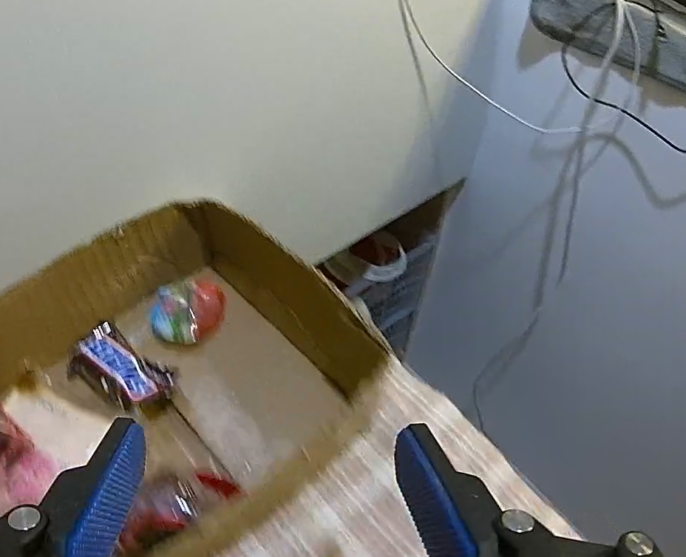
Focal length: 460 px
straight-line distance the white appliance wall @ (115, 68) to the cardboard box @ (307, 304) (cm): 18
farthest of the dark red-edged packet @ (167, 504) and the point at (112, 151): point at (112, 151)
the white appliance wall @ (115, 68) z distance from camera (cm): 23
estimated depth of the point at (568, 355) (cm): 62
